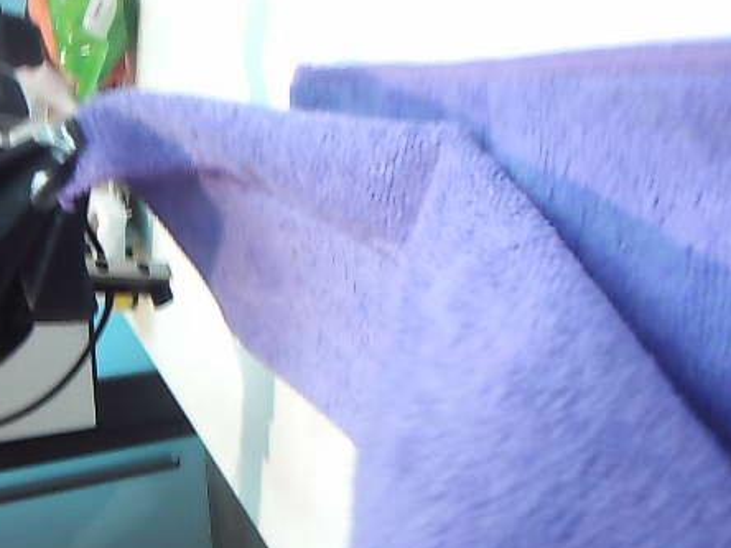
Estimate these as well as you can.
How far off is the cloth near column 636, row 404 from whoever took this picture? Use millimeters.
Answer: Around 126mm
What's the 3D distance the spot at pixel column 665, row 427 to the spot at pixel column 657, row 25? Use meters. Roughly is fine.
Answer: Around 0.08m
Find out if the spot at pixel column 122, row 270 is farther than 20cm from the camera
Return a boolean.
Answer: True
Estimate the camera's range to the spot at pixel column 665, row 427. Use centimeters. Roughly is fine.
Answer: Around 12cm
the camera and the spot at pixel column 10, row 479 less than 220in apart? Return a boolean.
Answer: True
